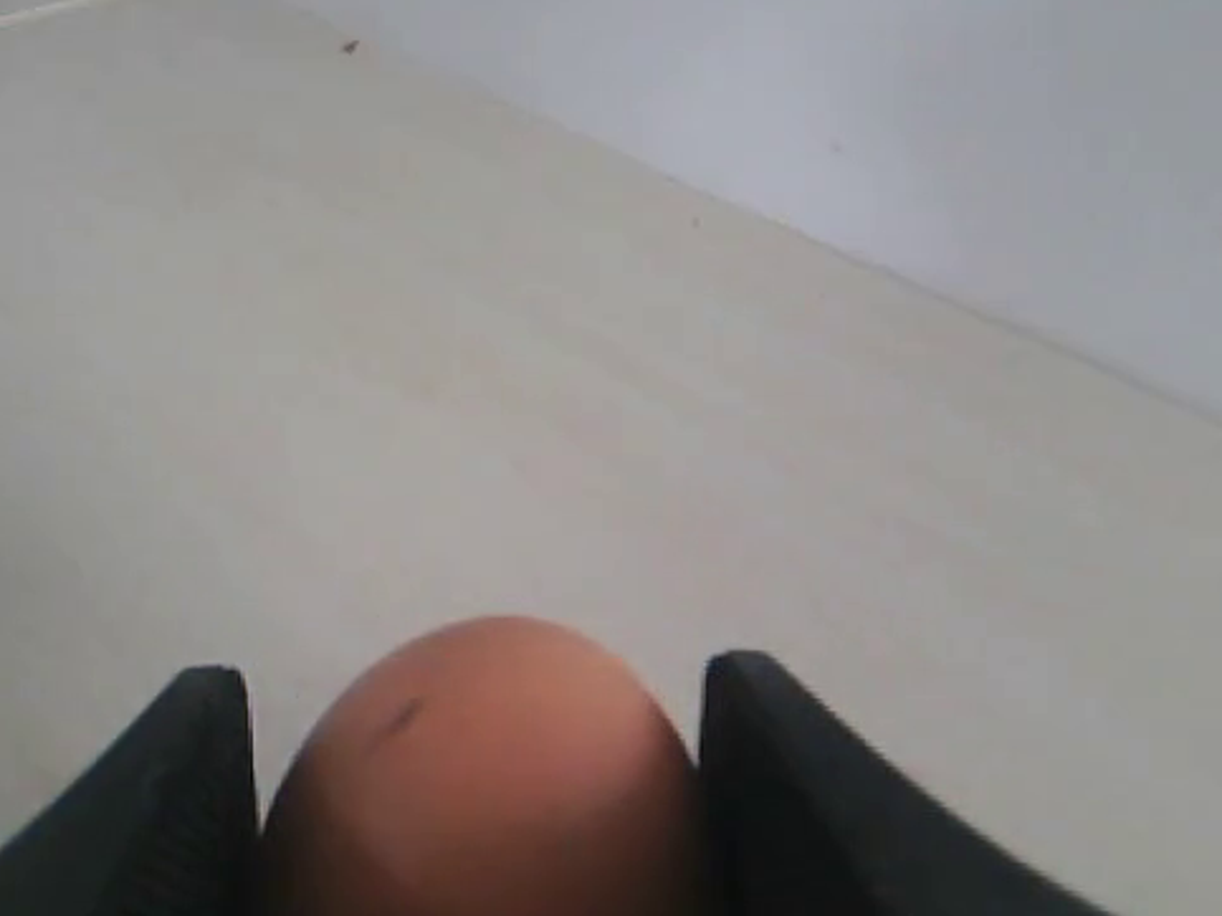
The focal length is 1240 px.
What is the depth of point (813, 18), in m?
0.369
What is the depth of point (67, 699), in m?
0.255
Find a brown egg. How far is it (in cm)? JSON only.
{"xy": [479, 891], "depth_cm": 9.3}
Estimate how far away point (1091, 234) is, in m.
0.334
